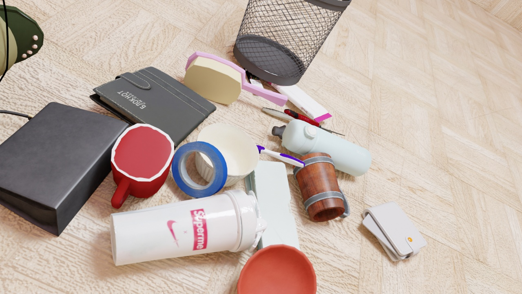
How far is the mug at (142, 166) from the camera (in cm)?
55.8
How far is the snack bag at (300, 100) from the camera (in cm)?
90.8
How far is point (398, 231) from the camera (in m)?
0.727
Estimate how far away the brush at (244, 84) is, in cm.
79.3
